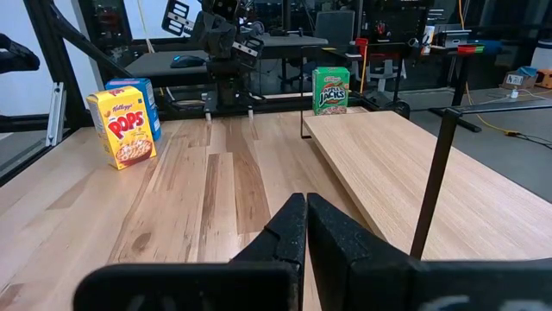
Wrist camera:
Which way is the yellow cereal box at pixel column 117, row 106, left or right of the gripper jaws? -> left
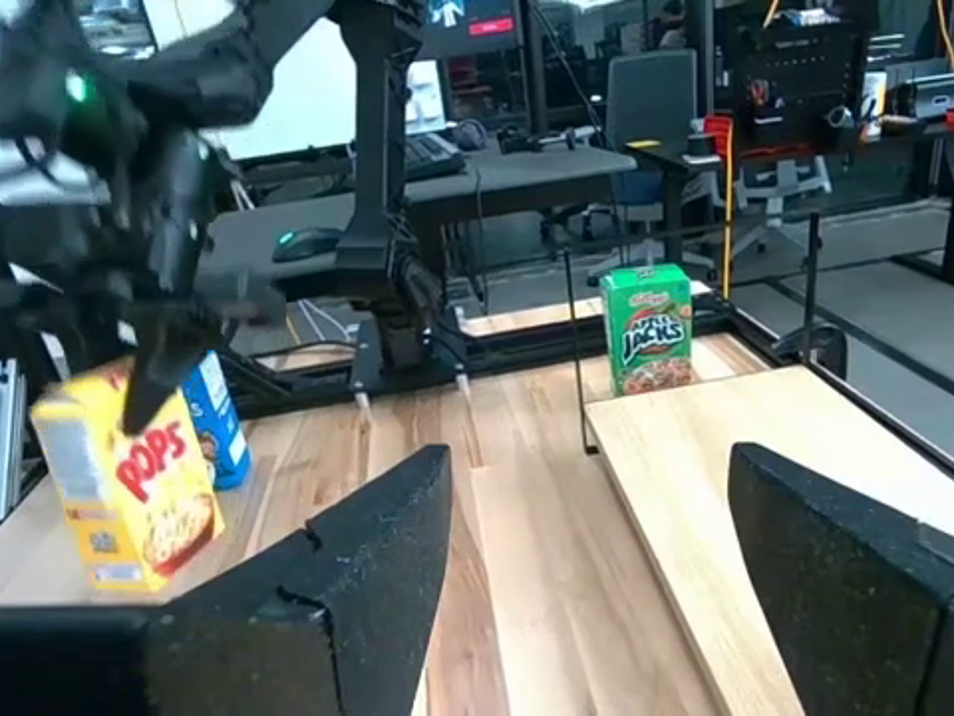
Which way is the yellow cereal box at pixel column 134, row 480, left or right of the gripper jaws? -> left
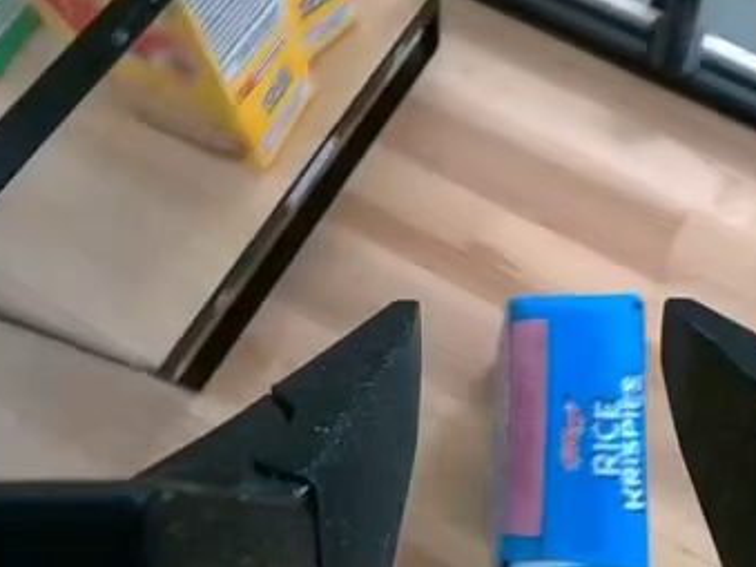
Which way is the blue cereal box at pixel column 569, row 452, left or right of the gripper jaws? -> right
